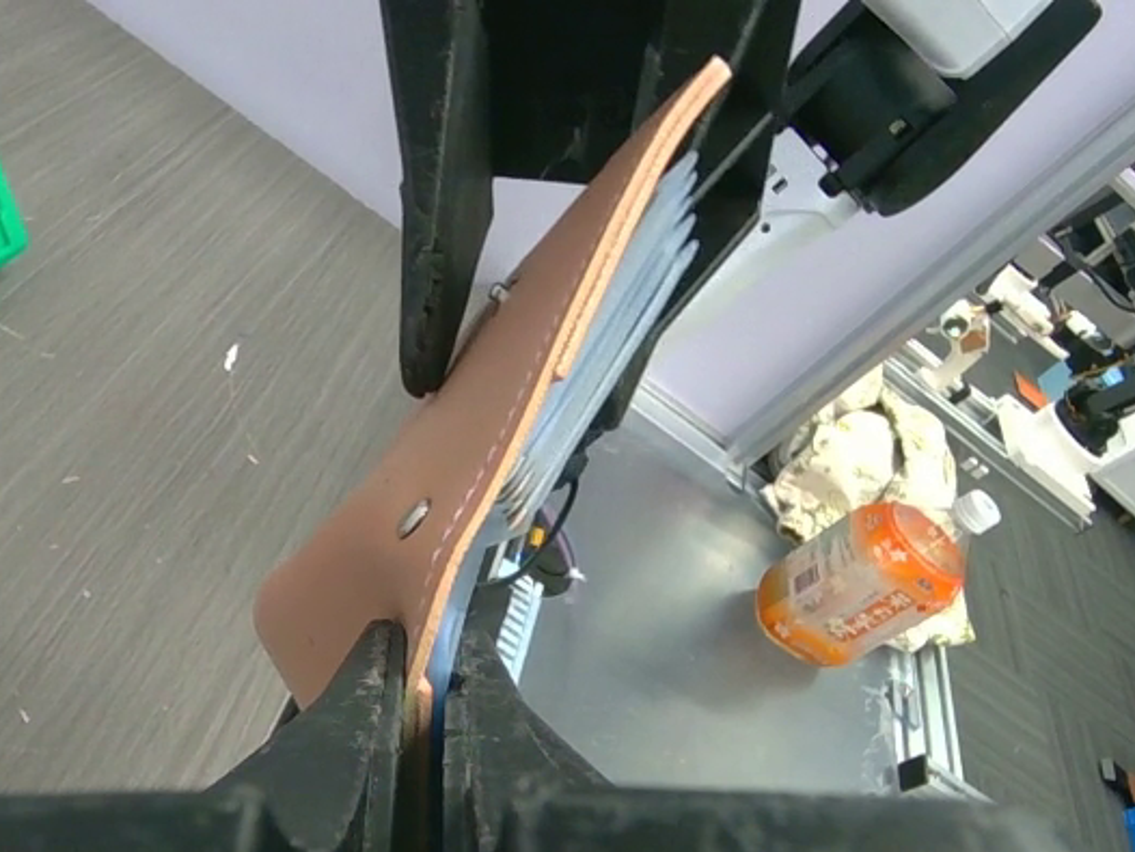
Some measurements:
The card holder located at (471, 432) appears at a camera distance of 140 millimeters.
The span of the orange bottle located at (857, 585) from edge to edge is 106 millimeters.
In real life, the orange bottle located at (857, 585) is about 203 millimeters long.
